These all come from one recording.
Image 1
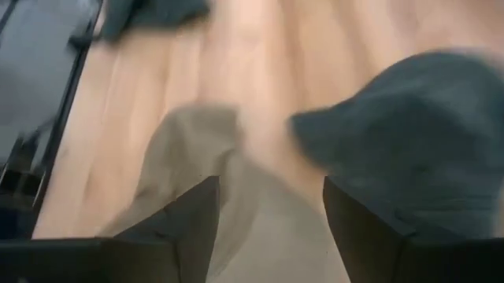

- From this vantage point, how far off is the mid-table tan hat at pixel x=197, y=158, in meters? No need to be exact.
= 0.24
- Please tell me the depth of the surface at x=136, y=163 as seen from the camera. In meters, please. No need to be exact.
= 0.31
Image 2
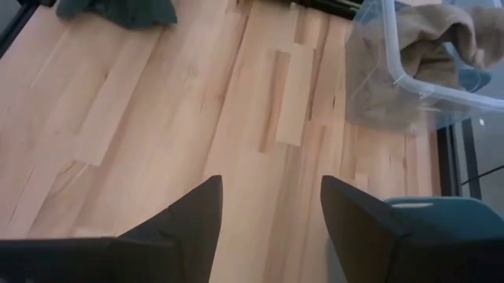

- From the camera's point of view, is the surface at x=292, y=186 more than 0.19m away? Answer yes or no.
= yes
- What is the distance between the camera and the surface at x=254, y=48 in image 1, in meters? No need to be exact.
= 0.35
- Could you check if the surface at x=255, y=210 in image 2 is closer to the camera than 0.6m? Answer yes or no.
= yes
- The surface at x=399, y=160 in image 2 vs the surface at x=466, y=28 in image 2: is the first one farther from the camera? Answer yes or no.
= yes
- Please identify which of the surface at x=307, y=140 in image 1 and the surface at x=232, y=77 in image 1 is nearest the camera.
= surface at x=307, y=140 in image 1
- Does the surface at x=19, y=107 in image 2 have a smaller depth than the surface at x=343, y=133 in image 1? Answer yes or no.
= no
